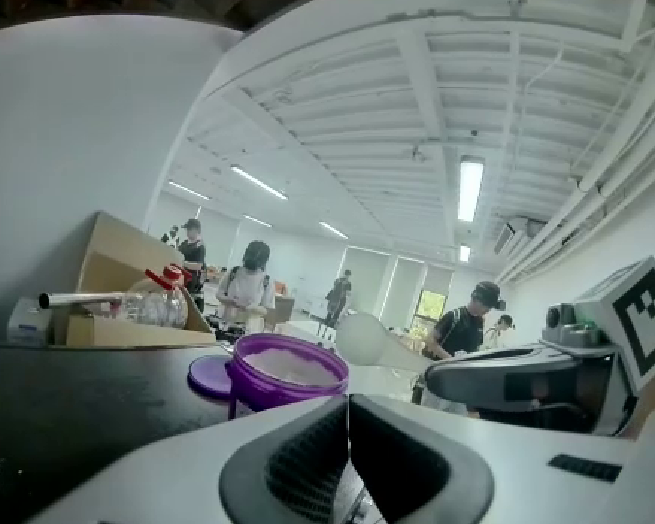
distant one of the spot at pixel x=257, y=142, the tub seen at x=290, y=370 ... The spot at pixel x=257, y=142.
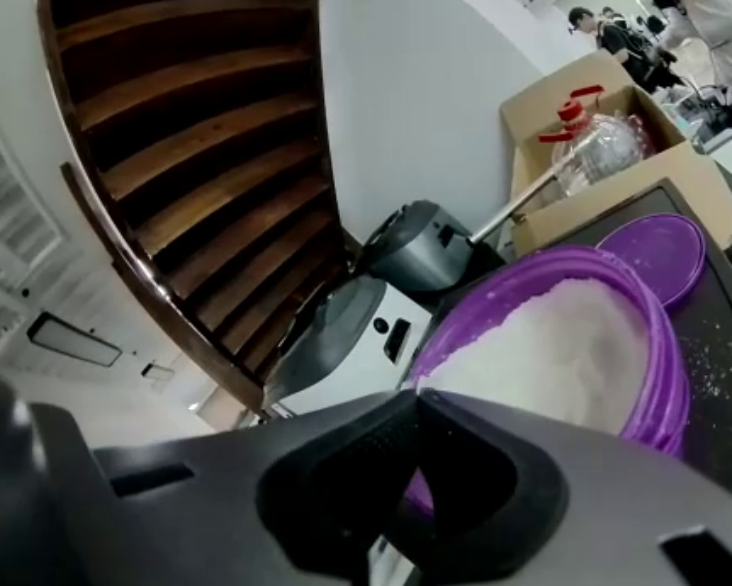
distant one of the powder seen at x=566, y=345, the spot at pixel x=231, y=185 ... The spot at pixel x=231, y=185.
